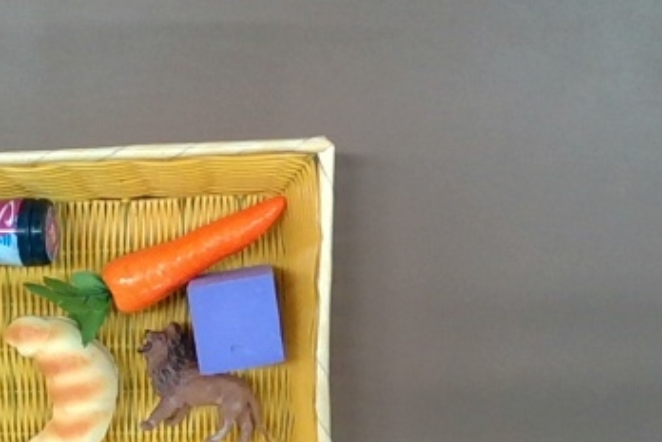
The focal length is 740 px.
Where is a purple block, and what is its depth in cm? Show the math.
Location: (236, 313)
Endpoints: (228, 270), (243, 368)
Span in the image = sqrt((243 - 228)^2 + (368 - 270)^2) = 99 px
Actual span: about 6.8 cm
Depth = focal length * actual span / span in the image = 740 * 6.8 / 99 = 50.8 cm
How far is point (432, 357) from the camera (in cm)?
57.4
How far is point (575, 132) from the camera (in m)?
0.550
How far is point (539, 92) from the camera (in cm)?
54.5
